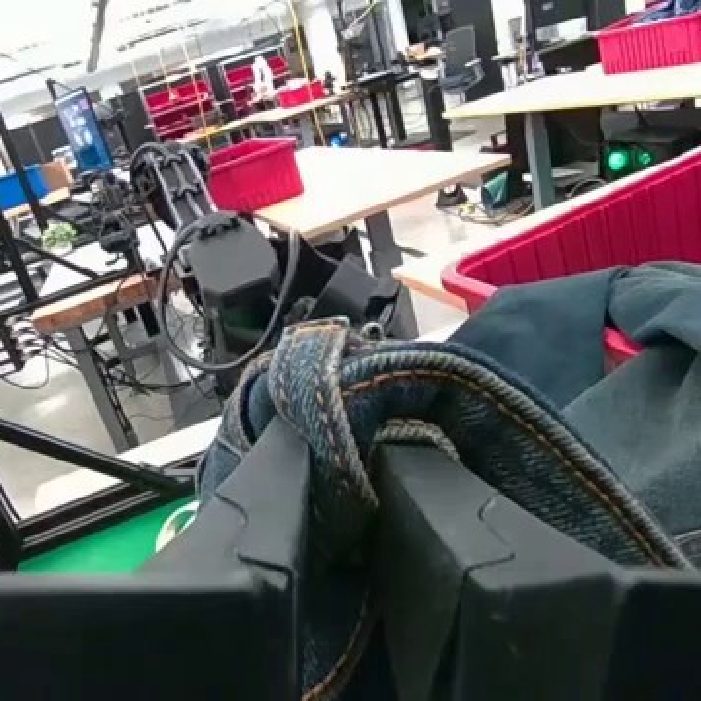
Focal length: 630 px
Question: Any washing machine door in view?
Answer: No

